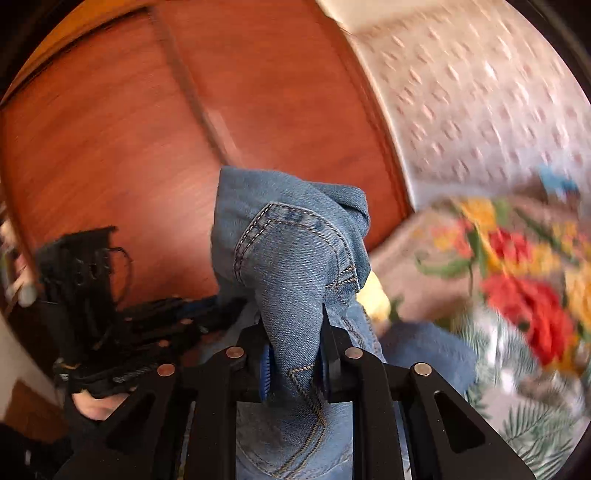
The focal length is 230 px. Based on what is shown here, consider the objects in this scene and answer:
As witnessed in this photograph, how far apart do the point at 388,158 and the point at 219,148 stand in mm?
730

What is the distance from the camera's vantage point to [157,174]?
514mm

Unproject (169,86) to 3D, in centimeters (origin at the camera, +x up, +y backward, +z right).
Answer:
(47.6, -46.2, -35.9)

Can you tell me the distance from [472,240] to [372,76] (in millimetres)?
1580

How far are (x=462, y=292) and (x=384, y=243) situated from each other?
426 millimetres

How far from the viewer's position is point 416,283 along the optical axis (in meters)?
0.645

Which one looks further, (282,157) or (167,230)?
(282,157)

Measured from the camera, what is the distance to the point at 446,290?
1.879ft

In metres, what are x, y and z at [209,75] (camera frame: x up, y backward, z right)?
(0.509, -0.483, -0.242)

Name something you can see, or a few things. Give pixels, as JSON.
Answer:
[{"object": "pants", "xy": [292, 259]}]

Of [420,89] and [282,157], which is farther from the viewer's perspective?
[420,89]

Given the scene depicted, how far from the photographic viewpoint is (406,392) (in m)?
0.063

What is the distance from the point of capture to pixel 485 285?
528mm

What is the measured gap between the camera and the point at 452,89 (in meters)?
0.986

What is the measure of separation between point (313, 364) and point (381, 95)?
205.3 cm

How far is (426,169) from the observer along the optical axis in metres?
1.597

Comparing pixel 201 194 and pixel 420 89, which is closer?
pixel 201 194

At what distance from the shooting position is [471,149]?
1163 mm
